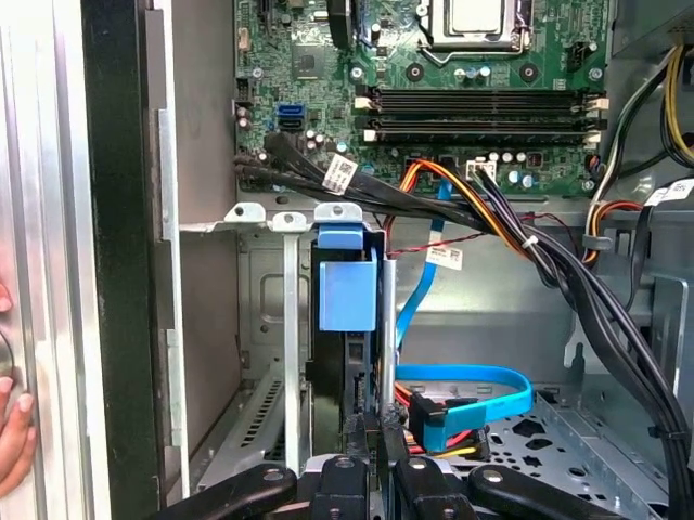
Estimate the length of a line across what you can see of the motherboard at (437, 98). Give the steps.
Real span ≈ 23.7 cm
Endpoints: (234, 98), (604, 98)
Span in pixels = 604 − 234 = 370 px
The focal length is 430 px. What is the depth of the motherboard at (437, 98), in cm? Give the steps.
Depth = focal length × real span / span in pixels = 430 × 23.7 / 370 = 27.5 cm
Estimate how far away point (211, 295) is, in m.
0.257
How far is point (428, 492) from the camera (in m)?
0.093
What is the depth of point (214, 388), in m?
0.251
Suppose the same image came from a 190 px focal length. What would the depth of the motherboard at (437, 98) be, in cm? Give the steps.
Depth = focal length × real span / span in pixels = 190 × 23.7 / 370 = 12.2 cm
